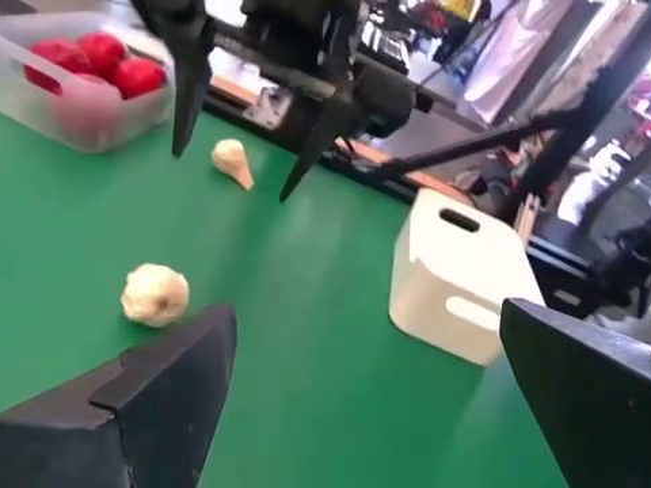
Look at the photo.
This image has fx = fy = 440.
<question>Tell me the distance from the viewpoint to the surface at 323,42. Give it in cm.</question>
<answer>28.1</answer>
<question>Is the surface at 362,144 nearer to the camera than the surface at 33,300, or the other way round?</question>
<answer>surface at 33,300</answer>
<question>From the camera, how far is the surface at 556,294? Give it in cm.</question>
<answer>75.1</answer>
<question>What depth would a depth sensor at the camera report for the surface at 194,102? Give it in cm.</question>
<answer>29.0</answer>
